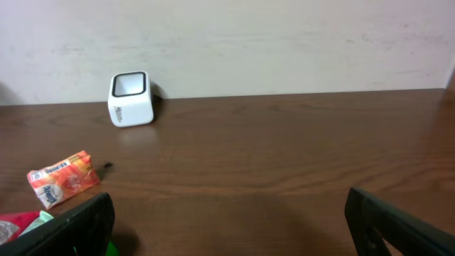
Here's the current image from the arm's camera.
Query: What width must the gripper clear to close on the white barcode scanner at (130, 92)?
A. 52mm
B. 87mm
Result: B
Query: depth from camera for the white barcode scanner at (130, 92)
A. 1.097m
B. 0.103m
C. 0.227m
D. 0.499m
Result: D
